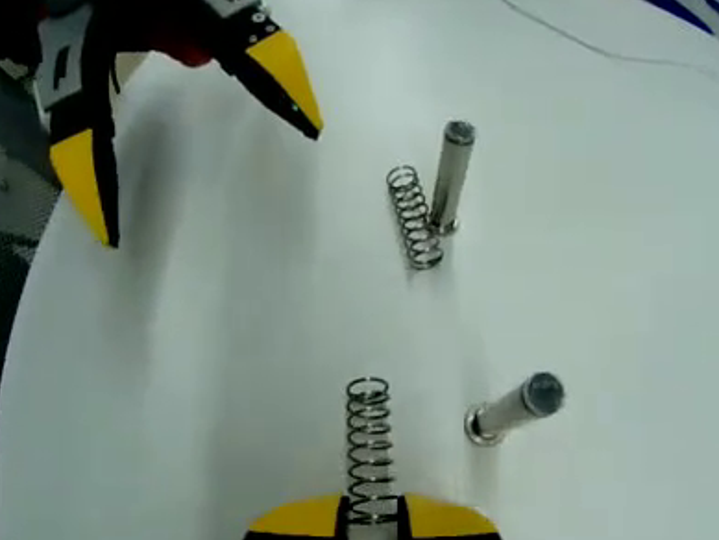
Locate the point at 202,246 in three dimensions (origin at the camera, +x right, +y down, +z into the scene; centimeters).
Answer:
(-7.8, -1.3, 18.2)

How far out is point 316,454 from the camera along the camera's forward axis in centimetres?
13.3

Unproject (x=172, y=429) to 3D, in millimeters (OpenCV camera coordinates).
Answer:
(-78, 64, 138)

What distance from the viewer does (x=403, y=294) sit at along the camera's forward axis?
0.542ft

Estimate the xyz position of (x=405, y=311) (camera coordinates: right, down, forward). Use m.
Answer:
(0.019, 0.017, 0.161)

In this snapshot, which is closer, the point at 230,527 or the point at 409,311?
the point at 230,527

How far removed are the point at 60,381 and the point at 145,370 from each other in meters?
0.057

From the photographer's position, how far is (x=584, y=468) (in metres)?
0.123

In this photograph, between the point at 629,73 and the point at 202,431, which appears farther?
the point at 629,73

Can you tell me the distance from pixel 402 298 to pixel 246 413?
8.0 centimetres

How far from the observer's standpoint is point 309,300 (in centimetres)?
16.5

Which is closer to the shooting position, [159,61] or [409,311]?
[409,311]

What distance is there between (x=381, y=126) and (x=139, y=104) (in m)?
0.200

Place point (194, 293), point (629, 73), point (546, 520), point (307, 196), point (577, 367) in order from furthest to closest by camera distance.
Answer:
point (629, 73) → point (307, 196) → point (194, 293) → point (577, 367) → point (546, 520)

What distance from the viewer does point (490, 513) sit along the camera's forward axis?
11.8 cm

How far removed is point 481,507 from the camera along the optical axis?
0.120m

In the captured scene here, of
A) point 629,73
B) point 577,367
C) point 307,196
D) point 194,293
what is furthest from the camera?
point 629,73

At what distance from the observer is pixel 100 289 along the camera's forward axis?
6.81 inches

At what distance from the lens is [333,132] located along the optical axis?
0.722 ft

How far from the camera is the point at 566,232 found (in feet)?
0.594

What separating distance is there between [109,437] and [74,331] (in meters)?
0.062

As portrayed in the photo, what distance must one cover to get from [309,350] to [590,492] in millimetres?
132

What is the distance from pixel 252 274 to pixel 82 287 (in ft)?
0.339
